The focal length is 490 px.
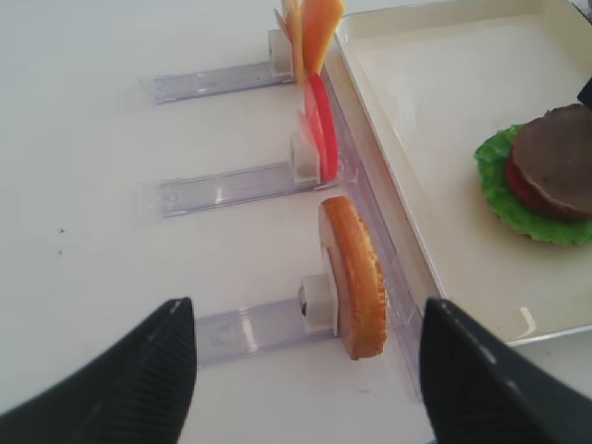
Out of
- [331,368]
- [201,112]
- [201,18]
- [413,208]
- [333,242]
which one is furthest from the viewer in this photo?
[201,18]

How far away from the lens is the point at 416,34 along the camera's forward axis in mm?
503

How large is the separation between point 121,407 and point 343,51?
45.6cm

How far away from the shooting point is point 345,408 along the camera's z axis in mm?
305

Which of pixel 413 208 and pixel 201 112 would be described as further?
pixel 201 112

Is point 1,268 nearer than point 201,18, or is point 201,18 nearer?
point 1,268

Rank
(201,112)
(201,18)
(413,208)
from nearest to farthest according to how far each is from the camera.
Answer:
1. (413,208)
2. (201,112)
3. (201,18)

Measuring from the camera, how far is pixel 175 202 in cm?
40.6

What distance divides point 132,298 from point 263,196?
127mm

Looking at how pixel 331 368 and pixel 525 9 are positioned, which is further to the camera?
pixel 525 9

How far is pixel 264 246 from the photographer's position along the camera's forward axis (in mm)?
377

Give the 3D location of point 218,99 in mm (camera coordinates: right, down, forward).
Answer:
(-76, -120, 475)

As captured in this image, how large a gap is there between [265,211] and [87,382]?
0.316m

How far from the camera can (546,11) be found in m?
0.498

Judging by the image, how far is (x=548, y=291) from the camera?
0.335 metres

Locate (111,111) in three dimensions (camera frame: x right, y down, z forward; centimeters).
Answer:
(-17.8, -10.7, 47.4)

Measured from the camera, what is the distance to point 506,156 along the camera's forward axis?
0.375 m

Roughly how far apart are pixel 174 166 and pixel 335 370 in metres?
0.224

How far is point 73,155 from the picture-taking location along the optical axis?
445mm

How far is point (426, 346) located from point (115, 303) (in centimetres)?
29.8

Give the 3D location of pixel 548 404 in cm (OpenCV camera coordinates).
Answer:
(3.6, 2.6, 7.0)

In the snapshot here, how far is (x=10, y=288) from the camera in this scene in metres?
0.374

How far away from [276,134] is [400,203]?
0.442 feet
